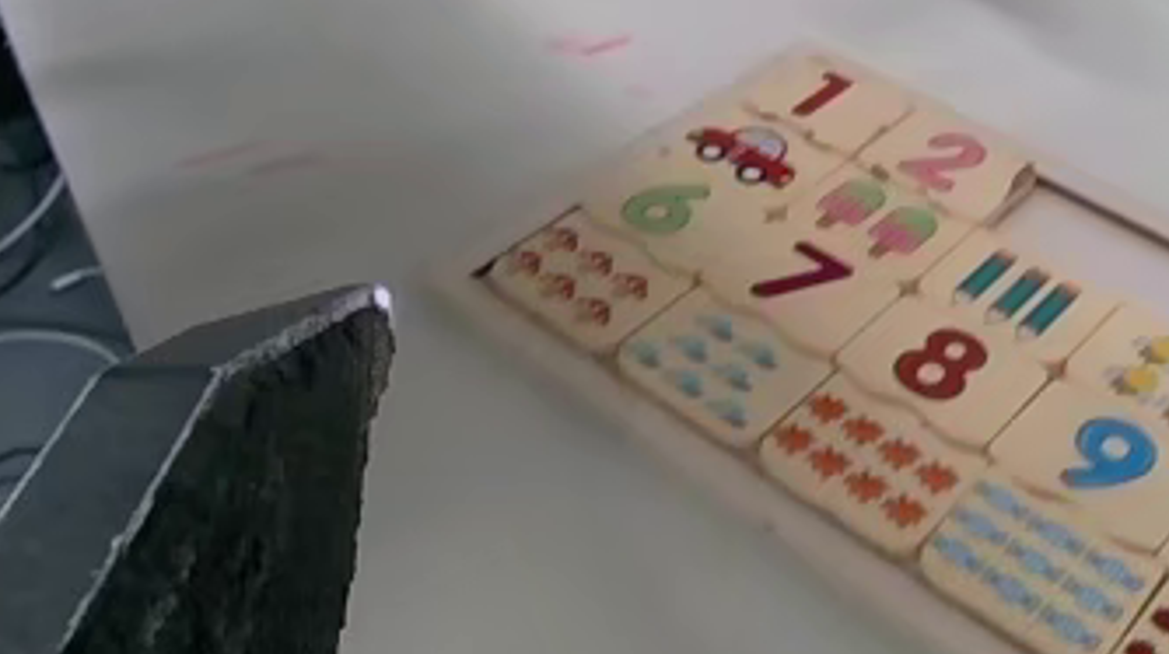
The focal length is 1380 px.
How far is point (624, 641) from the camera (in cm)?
22.7
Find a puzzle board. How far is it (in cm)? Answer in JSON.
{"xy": [1062, 435], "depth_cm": 25.8}
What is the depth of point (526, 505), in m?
0.248
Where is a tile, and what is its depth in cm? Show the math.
Position in the image: (915, 354)
Opposite edges: (872, 323), (1016, 416)
Span in pixels = √((1016 - 872)² + (416 - 323)²) = 171 px
Physical span ≈ 3.5 cm
Distance = focal length · physical span / span in pixels = 1380 · 3.5 / 171 = 28.2 cm
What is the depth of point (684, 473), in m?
0.253
